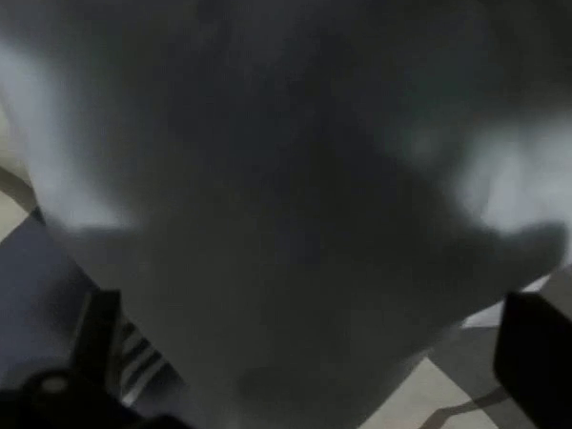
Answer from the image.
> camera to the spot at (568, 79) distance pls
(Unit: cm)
22 cm
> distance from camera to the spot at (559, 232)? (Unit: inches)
9 in
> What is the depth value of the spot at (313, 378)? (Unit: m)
0.22 m
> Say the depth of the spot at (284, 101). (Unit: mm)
191 mm
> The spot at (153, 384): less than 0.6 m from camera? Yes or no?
yes
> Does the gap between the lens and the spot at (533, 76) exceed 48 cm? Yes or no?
no
